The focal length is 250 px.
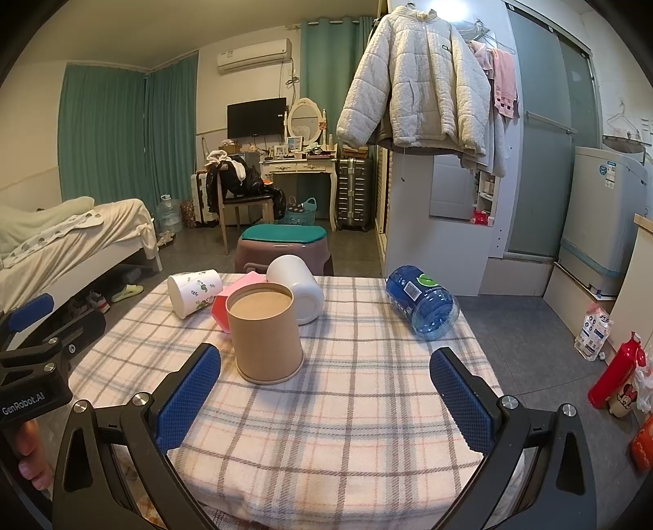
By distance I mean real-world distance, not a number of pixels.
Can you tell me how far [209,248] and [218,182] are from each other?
0.641 meters

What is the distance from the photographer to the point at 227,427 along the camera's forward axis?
0.653 ft

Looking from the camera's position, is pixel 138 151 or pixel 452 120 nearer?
pixel 452 120

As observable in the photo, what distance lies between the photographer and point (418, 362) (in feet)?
0.921

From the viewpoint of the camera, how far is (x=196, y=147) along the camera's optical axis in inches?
104.68

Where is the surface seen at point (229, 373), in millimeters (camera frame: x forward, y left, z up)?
(264, 114, -117)

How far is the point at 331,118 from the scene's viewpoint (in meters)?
2.300

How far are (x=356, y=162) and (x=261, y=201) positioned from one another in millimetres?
971

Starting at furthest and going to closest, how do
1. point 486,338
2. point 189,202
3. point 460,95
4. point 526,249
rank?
point 189,202, point 526,249, point 486,338, point 460,95

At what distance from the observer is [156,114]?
2456 mm

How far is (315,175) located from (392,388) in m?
2.460

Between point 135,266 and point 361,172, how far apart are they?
2127 millimetres

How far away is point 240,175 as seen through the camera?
5.610 ft

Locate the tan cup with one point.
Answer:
[265, 334]

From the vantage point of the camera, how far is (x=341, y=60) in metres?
1.972

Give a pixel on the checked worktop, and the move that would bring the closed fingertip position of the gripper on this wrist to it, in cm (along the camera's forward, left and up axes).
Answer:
(347, 407), offset (9.8, -2.0, -9.8)

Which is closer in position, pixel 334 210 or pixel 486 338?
pixel 486 338

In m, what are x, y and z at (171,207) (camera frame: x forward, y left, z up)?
(2.427, 1.785, 0.768)

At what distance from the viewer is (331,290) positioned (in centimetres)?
44.1
